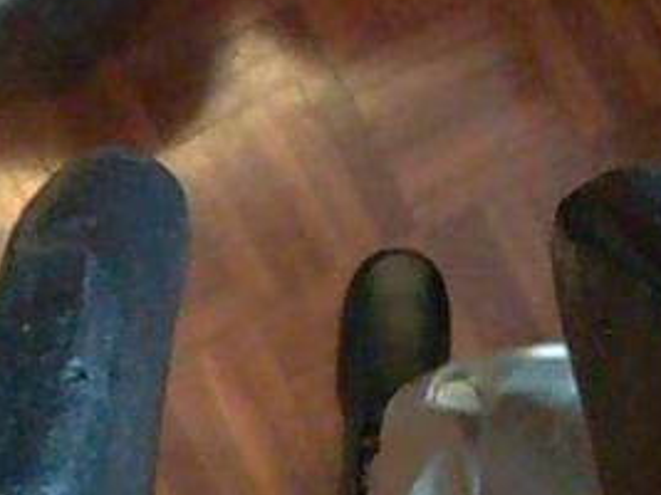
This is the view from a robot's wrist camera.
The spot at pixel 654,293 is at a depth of 8 centimeters.
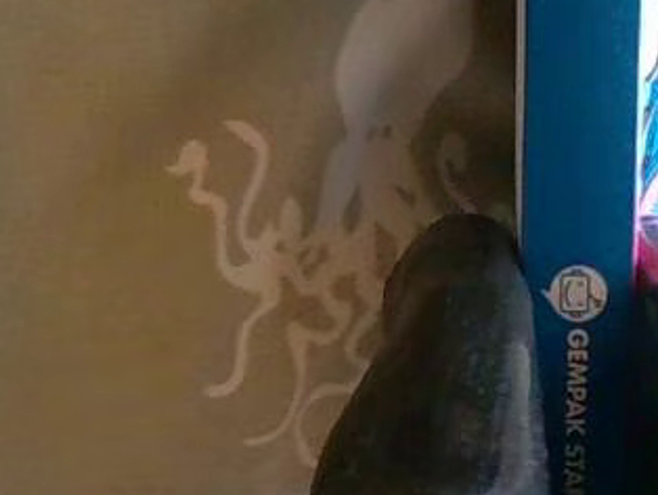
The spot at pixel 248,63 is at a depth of 9 centimeters.
